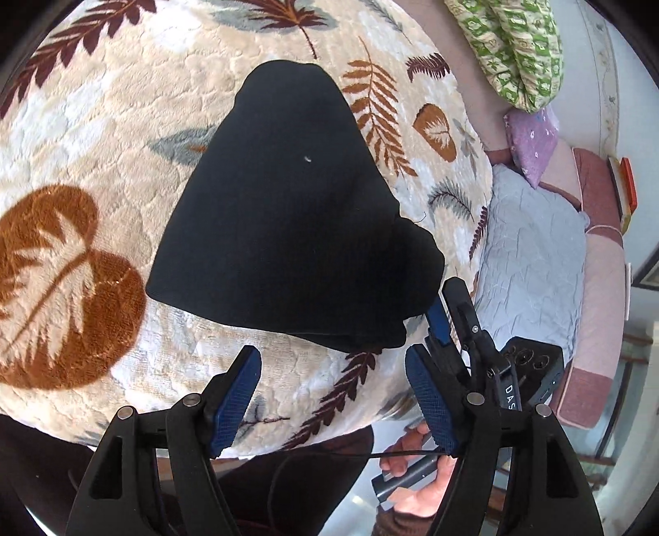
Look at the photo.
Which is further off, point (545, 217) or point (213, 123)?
point (545, 217)

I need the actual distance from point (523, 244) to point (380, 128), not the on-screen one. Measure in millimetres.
540mm

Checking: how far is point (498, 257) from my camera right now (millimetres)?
545mm

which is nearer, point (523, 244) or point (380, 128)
point (380, 128)

